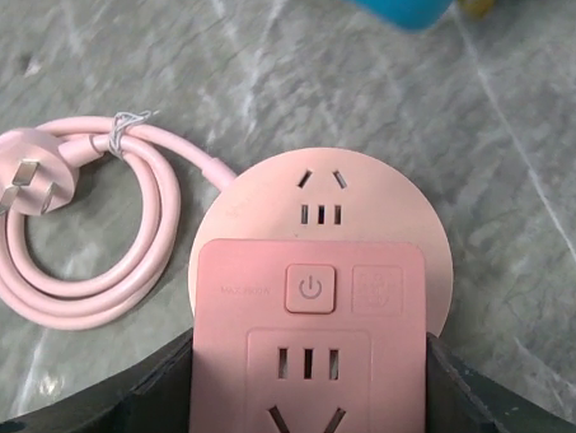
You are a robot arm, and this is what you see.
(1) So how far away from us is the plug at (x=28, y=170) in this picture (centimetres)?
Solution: 21.2 cm.
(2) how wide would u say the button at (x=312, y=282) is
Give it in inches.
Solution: 0.5 in.
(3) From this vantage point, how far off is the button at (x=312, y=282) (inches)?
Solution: 4.9 in.
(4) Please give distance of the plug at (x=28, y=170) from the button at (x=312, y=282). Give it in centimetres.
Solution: 16.1 cm.
